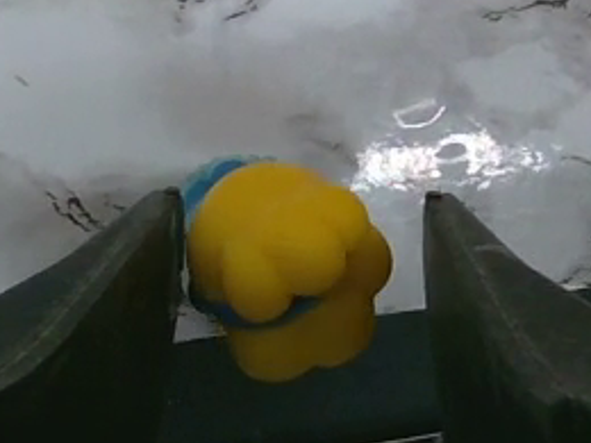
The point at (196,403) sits 19 cm from the camera.
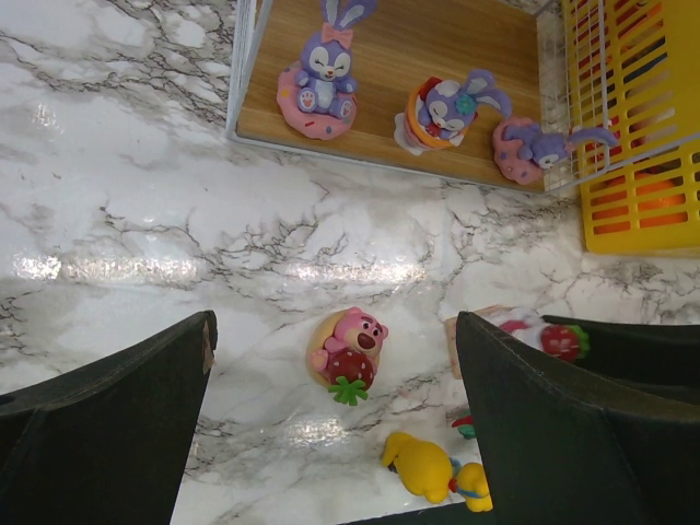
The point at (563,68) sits 46 cm from the camera.
